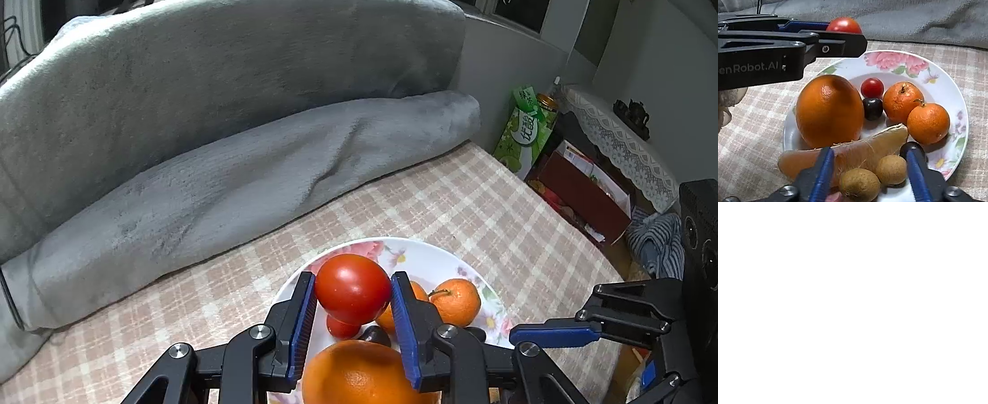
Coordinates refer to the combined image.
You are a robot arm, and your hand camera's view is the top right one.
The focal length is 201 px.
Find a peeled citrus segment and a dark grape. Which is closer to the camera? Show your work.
Peeled citrus segment: at (867, 145), depth: about 15.8 cm
Dark grape: at (872, 108), depth: about 20.0 cm
Compare the depths: 15.8 < 20.0
Answer: peeled citrus segment
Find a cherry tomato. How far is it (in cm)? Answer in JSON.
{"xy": [872, 88], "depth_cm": 21.3}
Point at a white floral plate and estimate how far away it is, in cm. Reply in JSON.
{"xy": [935, 74], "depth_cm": 19.8}
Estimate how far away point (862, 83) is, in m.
0.220
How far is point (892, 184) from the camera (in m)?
0.143
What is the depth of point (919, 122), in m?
0.154
